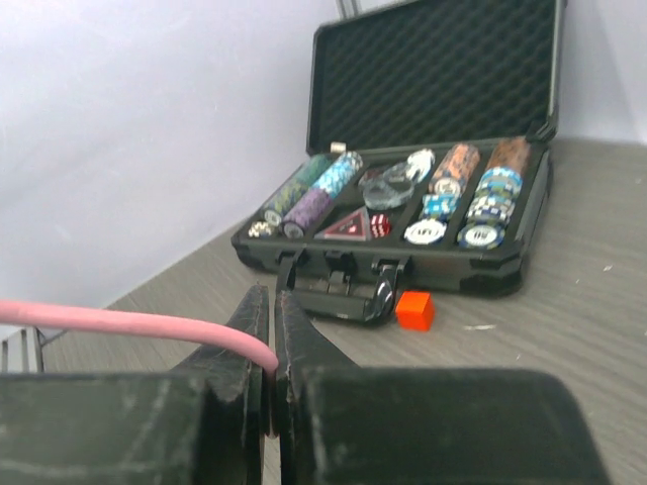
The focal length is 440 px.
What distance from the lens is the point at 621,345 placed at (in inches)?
13.39

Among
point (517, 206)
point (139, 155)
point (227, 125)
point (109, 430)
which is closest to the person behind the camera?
point (109, 430)

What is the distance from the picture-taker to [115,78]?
600 millimetres

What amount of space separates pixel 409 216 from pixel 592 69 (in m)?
0.314

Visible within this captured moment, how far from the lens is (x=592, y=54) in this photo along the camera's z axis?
0.553 metres

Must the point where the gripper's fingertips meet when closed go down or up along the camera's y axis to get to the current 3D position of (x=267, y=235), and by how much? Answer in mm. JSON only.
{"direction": "up", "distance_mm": 28}

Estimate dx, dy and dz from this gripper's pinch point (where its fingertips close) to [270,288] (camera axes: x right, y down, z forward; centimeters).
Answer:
(-4.7, 3.6, 37.8)

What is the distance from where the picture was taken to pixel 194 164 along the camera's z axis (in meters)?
0.708

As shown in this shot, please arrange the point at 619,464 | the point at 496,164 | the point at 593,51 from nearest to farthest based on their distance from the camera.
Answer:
the point at 619,464 < the point at 496,164 < the point at 593,51

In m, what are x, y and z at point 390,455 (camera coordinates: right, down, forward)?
(0.005, 0.015, 0.031)

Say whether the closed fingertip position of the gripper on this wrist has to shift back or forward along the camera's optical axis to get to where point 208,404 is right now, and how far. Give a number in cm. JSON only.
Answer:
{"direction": "back", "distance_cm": 10.8}

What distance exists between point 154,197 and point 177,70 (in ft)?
0.656

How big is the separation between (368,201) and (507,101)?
0.699ft

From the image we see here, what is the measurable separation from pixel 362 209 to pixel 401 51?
10.16 inches

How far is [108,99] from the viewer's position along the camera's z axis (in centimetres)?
60.3

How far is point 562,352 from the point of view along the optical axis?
348 millimetres

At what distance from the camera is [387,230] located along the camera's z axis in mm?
475

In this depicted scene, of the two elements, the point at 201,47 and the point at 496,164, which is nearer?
the point at 496,164

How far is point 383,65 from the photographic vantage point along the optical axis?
0.632m

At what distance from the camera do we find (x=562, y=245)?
442 mm

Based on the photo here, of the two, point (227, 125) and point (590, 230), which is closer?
point (590, 230)

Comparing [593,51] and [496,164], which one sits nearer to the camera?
[496,164]

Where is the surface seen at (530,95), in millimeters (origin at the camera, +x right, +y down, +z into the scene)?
(239, -171, 535)

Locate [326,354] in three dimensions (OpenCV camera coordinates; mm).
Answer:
(0, 23, 89)

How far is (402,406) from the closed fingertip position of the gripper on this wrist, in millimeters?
117

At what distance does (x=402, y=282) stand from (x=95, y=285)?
505mm

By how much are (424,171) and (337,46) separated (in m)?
0.266
